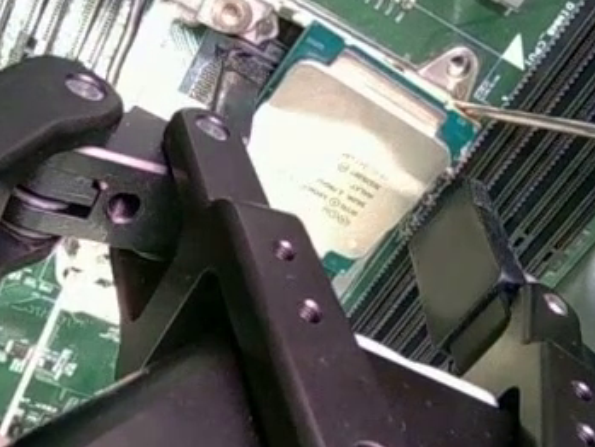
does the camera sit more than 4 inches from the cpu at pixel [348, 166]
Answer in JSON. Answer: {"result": true}
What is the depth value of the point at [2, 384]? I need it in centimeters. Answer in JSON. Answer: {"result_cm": 19.7}
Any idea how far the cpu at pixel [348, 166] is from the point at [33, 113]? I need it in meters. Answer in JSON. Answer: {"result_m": 0.077}
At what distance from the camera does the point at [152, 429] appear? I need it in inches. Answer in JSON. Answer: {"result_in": 2.4}
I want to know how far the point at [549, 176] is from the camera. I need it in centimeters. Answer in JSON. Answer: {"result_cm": 16.6}
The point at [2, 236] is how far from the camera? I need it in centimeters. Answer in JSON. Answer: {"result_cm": 10.0}
